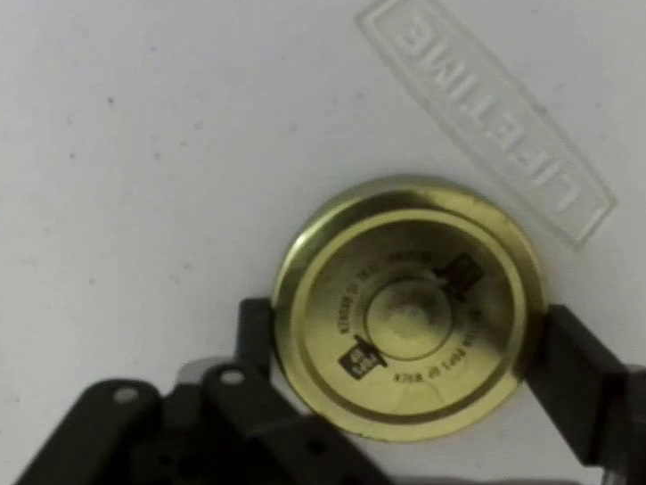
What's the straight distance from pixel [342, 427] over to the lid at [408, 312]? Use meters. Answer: 0.033
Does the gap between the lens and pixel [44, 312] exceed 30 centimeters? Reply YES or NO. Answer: NO.
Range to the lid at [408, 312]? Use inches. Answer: 6.1
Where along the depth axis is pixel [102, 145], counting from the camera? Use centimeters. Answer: 15.3
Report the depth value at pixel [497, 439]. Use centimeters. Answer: 17.4
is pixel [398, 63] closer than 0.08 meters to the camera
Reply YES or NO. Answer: NO.
